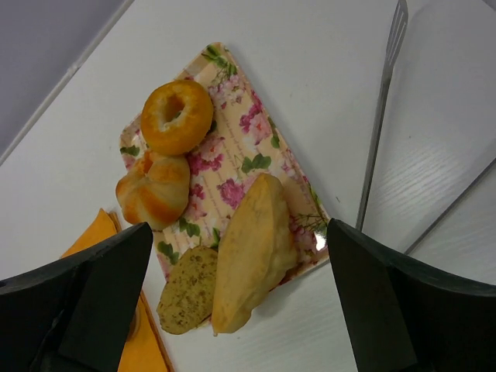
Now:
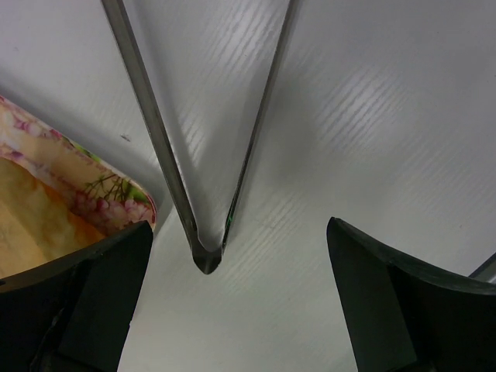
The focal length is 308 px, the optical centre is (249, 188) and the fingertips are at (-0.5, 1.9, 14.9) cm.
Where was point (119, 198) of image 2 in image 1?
[312, 232]
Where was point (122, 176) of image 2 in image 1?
[327, 217]
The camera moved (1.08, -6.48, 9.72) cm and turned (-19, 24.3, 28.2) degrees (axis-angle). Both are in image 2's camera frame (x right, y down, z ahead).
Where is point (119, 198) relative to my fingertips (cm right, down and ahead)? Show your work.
Same point in image 1: (312, 232)
Lens distortion: small
Without the rotation = (312, 232) rotated by (19, -24.3, -28.2) degrees = (171, 128)
Shift in y = 128 − 198 = -70 px
Pixels from centre = 128 − 188 = -60 px
Depth = (focal length × move down − pixels from centre × move ahead) / shift = (308 × (-6.48) − (-60) × 9.72) / (-70) = (-1995.84 − (-583.2)) / (-70) = -1412.64 / (-70) = 20.2 cm
Right of the camera = (x − centre x) × depth / focal length = (119 − 249) × 20.2 / 308 = -8.5 cm
Down from the camera = (y − centre y) × depth / focal length = (198 − 188) × 20.2 / 308 = 0.7 cm
Offset = (right, down, depth) − fingertips = (-8.5, 0.7, 20.2) − (-0.5, 1.9, 14.9) = (-8.0, -1.2, 5.3) cm
Between the fingers? no
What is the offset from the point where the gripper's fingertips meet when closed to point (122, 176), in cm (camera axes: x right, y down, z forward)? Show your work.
Same point in image 1: (327, 217)
Lens distortion: small
Without the rotation = (327, 217) rotated by (19, -24.3, -28.2) degrees = (177, 107)
Shift in y = 107 − 176 = -69 px
Pixels from centre = 107 − 188 = -81 px
Depth = (focal length × move down − pixels from centre × move ahead) / shift = (308 × (-6.48) − (-81) × 9.72) / (-69) = (-1995.84 − (-787.32)) / (-69) = -1208.52 / (-69) = 17.5 cm
Right of the camera = (x − centre x) × depth / focal length = (122 − 249) × 17.5 / 308 = -7.2 cm
Down from the camera = (y − centre y) × depth / focal length = (176 − 188) × 17.5 / 308 = -0.7 cm
Offset = (right, down, depth) − fingertips = (-7.2, -0.7, 17.5) − (-0.5, 1.9, 14.9) = (-6.7, -2.6, 2.6) cm
Between the fingers? no
